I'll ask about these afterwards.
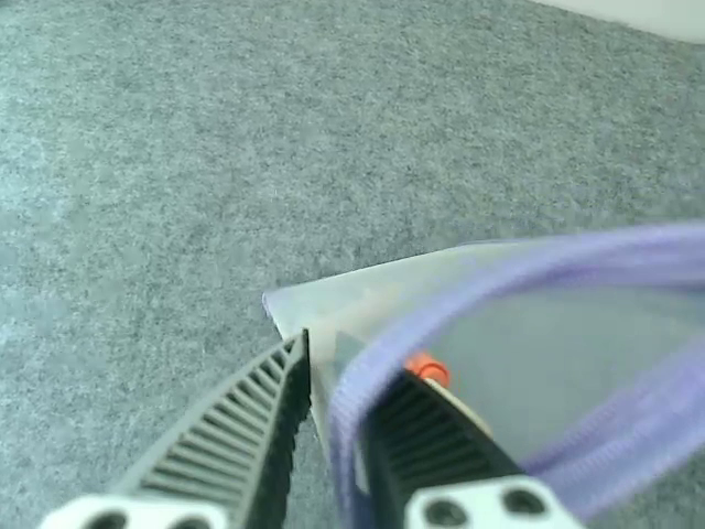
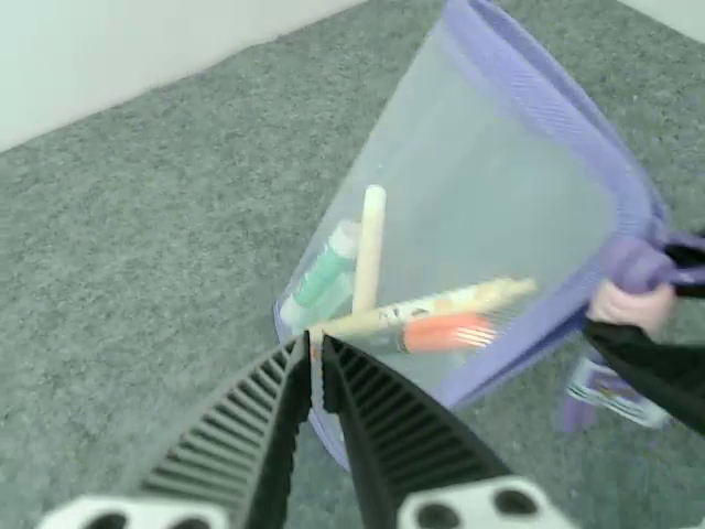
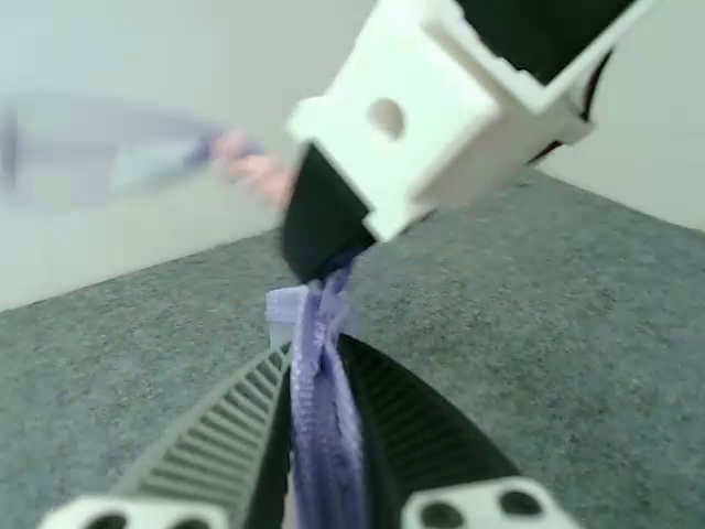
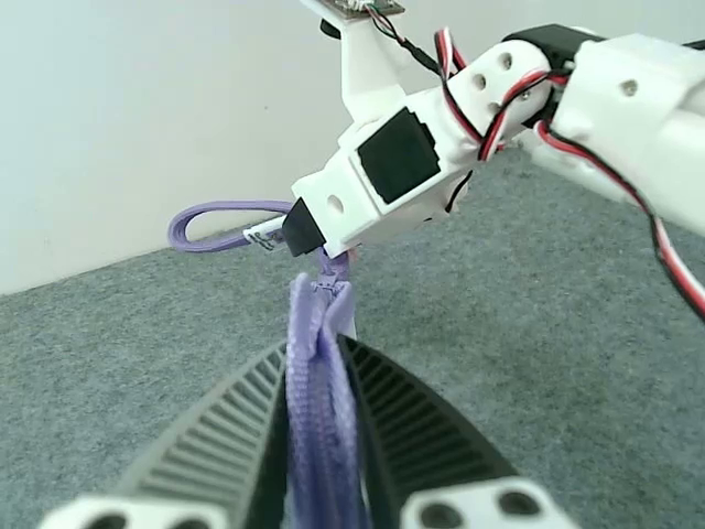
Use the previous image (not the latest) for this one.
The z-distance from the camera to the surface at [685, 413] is 43.7 cm.
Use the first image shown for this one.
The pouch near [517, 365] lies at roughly 21.9 cm from the camera.
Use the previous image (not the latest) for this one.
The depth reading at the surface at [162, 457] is 8.6 cm.
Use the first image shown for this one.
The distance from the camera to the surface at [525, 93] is 31.0 cm.
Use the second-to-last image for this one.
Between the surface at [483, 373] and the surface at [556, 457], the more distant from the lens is the surface at [483, 373].
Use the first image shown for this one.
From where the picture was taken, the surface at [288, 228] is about 25.5 cm away.
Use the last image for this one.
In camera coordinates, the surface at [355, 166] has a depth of 24.7 cm.
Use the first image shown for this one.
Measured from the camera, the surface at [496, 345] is 22.1 cm away.
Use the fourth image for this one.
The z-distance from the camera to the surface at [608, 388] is 45.3 cm.
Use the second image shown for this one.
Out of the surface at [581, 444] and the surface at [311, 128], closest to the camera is the surface at [581, 444].
